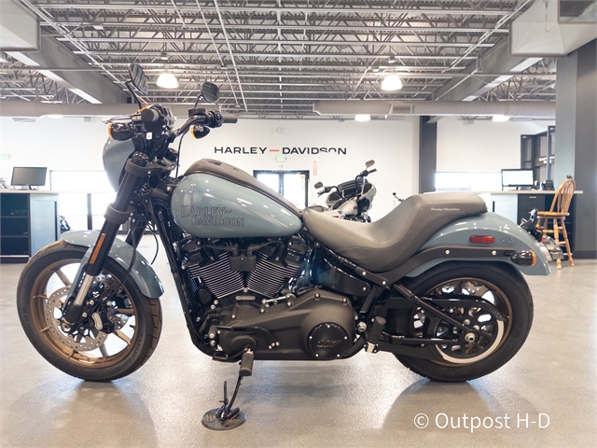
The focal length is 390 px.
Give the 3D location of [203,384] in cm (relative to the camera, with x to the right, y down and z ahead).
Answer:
(-47, 80, 196)

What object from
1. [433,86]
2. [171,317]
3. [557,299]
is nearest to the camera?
[171,317]

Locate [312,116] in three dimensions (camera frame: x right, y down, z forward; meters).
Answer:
(0.52, -3.90, 14.25)

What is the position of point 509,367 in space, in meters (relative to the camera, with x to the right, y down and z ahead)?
(1.16, 0.79, 2.16)

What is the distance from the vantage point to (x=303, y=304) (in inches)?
67.6

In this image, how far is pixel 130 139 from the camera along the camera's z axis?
68.4 inches

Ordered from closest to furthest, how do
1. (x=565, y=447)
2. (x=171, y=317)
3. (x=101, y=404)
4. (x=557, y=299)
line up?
(x=565, y=447) < (x=101, y=404) < (x=171, y=317) < (x=557, y=299)

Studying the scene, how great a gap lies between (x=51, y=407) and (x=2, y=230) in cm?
569

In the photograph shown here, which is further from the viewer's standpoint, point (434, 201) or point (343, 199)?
point (343, 199)

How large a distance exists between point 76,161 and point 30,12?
26.5 feet

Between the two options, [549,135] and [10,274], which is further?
[549,135]

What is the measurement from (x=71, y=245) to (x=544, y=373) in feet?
8.20

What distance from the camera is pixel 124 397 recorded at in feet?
5.94

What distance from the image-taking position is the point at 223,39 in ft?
24.8

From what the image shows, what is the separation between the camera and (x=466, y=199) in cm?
179

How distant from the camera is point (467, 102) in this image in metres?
10.6

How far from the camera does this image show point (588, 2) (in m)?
5.72

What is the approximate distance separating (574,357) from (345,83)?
31.8 feet

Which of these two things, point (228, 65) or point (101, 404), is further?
point (228, 65)

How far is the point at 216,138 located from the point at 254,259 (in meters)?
12.7

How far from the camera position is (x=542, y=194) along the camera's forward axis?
6711 millimetres

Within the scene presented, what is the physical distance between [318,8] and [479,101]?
7.22 m

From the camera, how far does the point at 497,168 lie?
1440 cm
